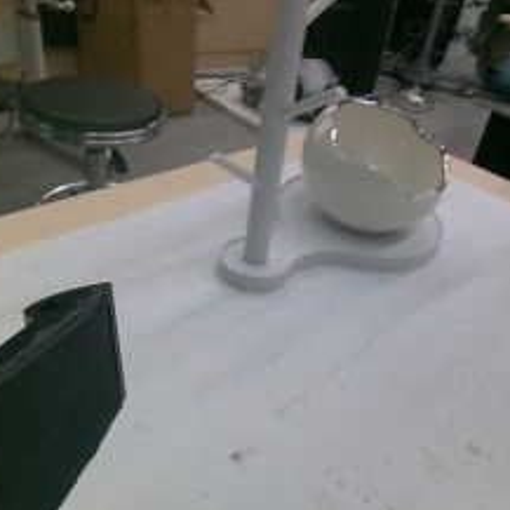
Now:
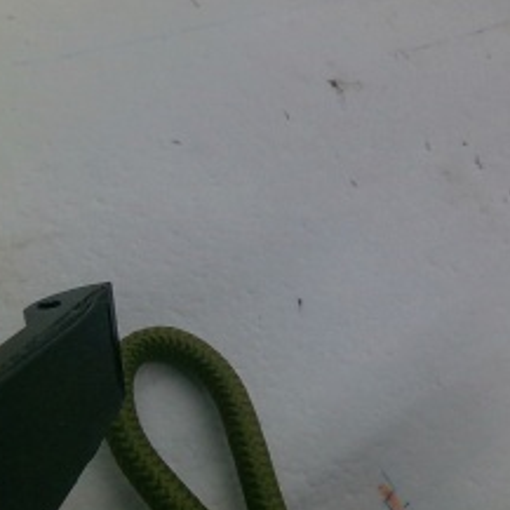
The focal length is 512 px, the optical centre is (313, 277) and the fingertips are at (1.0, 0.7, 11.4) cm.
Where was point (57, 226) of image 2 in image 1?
out of view
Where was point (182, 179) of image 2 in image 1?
out of view
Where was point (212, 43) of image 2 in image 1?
[153, 454]
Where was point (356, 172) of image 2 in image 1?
out of view
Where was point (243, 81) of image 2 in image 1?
[174, 478]
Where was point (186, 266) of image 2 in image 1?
out of view
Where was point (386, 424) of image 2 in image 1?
out of view
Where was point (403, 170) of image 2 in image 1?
out of view
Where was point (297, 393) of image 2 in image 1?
out of view
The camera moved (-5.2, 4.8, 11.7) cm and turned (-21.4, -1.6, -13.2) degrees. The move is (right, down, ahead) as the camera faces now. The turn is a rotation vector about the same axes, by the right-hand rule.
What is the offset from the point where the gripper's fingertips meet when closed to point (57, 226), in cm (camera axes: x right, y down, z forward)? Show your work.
In image 1: out of view, so can't triangulate
Depth ≈ 12.3 cm
Right of the camera = (x - centre x) * depth / focal length = (57 - 313) * 12.3 / 512 = -6.2 cm
Down from the camera = (y - centre y) * depth / focal length = (226 - 277) * 12.3 / 512 = -1.2 cm
From the fingertips = (right, down, depth) - fingertips = (-6.2, -1.2, 12.3) - (1.0, 0.7, 11.4) = (-7.2, -1.9, 0.9) cm
Between the fingers? no
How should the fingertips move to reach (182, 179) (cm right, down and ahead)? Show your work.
In image 1: out of view, so can't triangulate
Depth ≈ 14.1 cm
Right of the camera = (x - centre x) * depth / focal length = (182 - 313) * 14.1 / 512 = -3.6 cm
Down from the camera = (y - centre y) * depth / focal length = (179 - 277) * 14.1 / 512 = -2.7 cm
From the fingertips = (right, down, depth) - fingertips = (-3.6, -2.7, 14.1) - (1.0, 0.7, 11.4) = (-4.6, -3.4, 2.7) cm
Between the fingers? no
